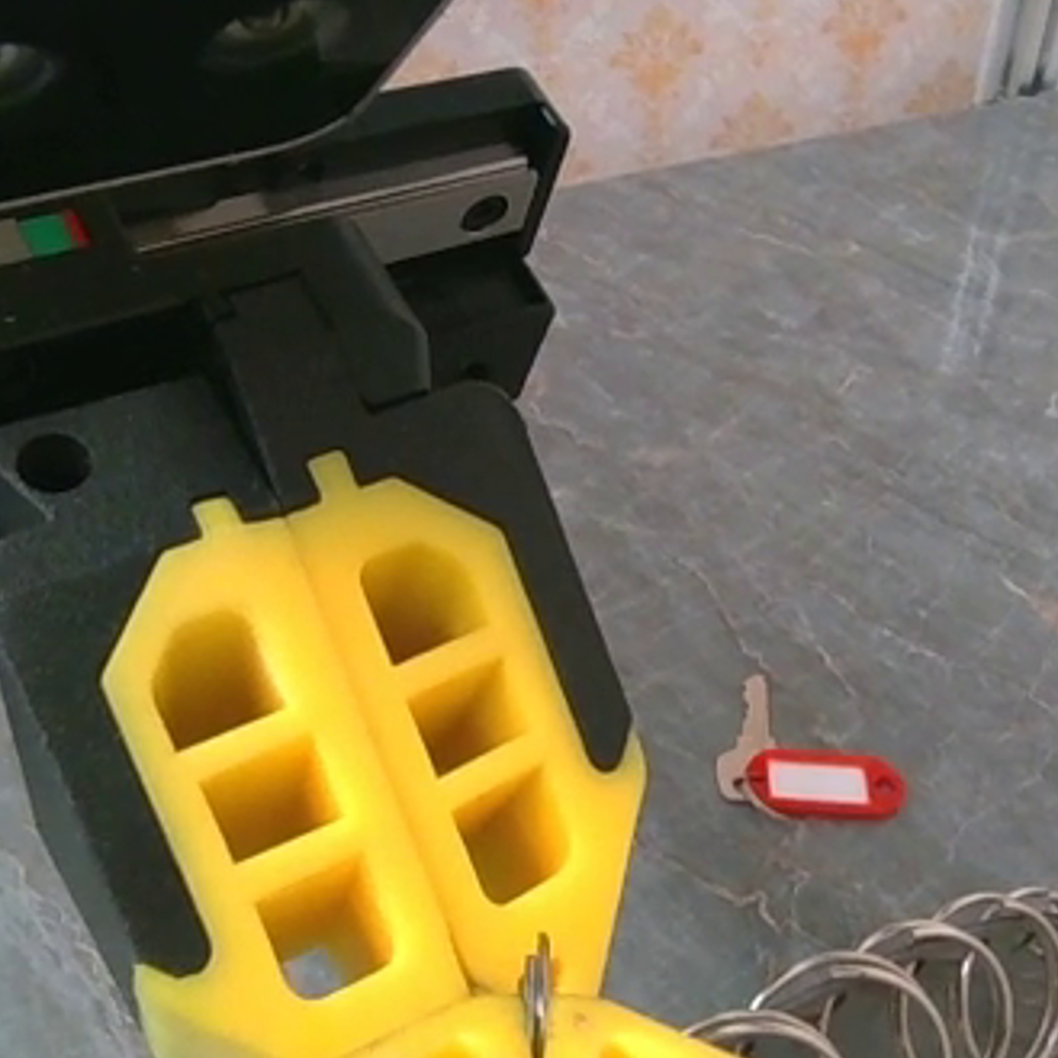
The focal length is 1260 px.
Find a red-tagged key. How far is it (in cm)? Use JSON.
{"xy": [844, 786], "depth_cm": 38.2}
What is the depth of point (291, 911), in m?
0.110
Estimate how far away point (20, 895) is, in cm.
36.6
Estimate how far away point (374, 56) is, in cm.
10.2
